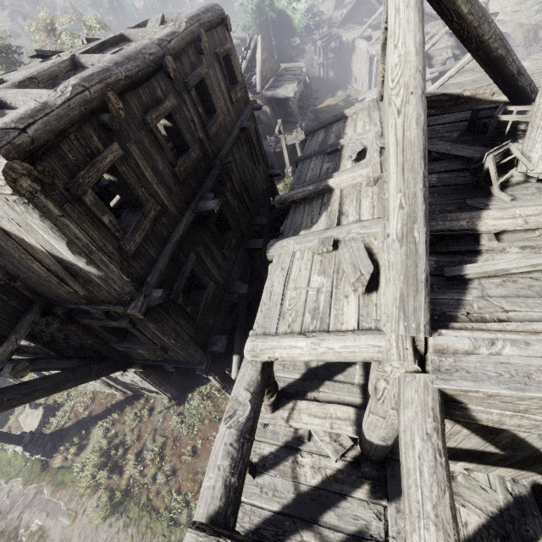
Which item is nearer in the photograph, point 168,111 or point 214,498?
point 214,498

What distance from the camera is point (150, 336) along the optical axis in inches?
241

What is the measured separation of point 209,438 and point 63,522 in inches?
185

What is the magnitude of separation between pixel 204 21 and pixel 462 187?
7.88m

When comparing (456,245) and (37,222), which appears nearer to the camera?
(37,222)

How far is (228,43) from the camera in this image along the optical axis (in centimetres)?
863

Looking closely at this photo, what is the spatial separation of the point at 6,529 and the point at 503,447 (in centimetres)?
1317

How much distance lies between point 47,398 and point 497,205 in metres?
16.2

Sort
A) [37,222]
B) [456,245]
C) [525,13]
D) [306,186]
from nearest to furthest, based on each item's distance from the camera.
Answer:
[37,222], [456,245], [306,186], [525,13]

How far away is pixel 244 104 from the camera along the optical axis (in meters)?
10.1

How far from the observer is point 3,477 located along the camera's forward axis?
9438mm

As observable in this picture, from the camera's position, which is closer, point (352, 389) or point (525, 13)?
point (352, 389)

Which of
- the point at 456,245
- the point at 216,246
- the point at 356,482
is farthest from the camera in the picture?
the point at 216,246

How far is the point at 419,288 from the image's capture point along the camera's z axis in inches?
124

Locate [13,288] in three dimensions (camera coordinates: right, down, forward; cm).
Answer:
(-487, 33, 512)

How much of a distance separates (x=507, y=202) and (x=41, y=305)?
28.0 feet

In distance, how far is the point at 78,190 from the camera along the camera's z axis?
4023 mm

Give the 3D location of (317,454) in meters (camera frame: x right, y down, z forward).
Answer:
(0.92, 3.66, 5.41)

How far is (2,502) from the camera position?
8758 millimetres

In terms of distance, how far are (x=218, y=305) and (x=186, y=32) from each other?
6962mm

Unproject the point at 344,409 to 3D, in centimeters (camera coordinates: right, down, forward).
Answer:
(151, 285, 557)

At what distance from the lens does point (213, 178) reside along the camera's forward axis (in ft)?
25.0

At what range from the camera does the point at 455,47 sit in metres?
26.3
